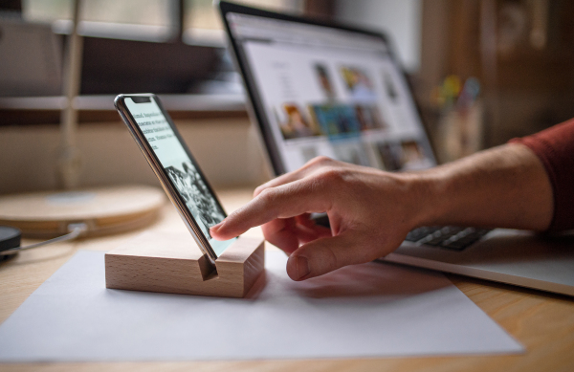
Query: Give me the range from the camera to the smartphone. Round it.
Result: 39 cm
Query: Range to the beech wood block? Round it.
Result: 37 cm
